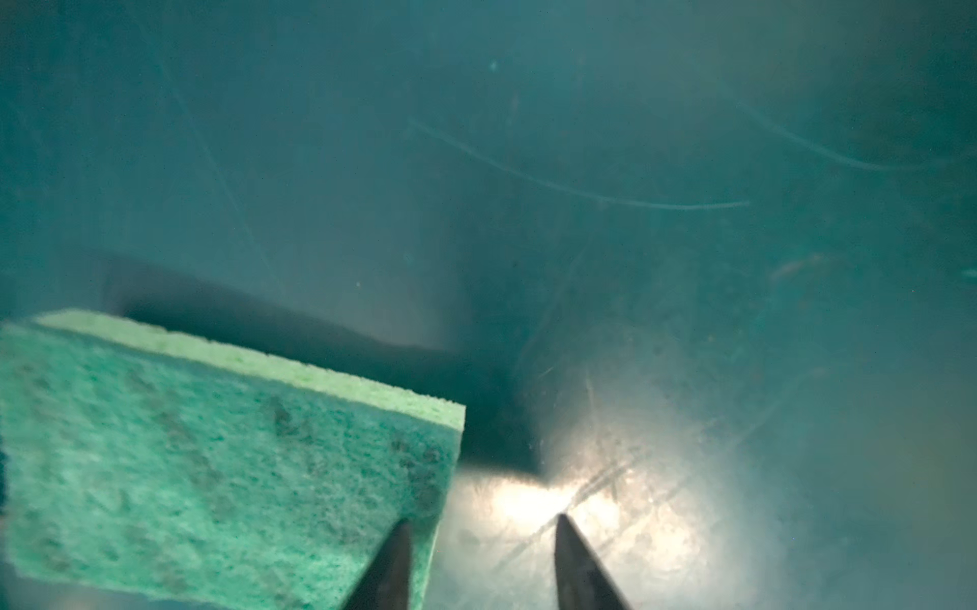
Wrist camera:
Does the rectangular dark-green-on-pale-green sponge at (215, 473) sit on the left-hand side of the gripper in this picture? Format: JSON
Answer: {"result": true}
